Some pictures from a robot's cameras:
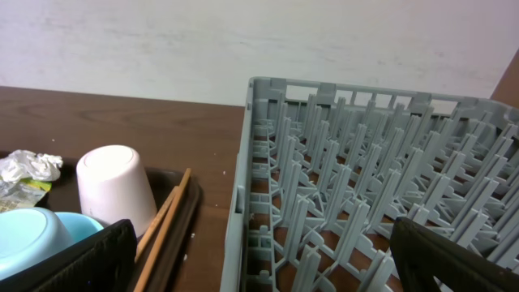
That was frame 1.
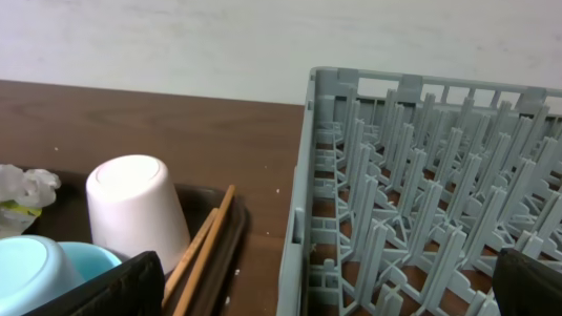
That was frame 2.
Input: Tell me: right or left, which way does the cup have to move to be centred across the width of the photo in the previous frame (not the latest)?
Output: right
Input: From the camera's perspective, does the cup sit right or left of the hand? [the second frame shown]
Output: left
